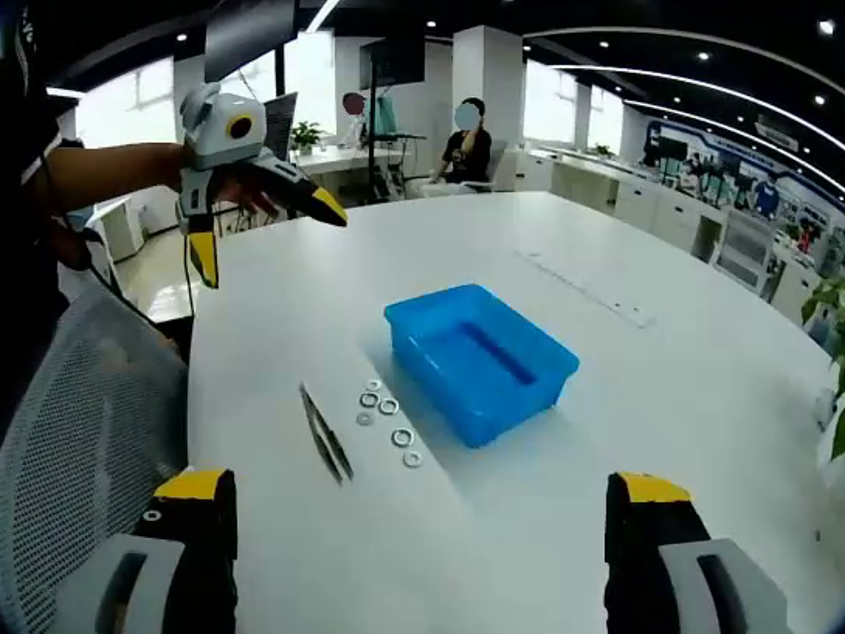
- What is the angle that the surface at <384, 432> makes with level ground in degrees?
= 0
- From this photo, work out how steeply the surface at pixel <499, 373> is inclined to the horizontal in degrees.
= 2
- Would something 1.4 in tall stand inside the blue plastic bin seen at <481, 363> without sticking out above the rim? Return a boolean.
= true
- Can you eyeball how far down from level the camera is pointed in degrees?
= 34
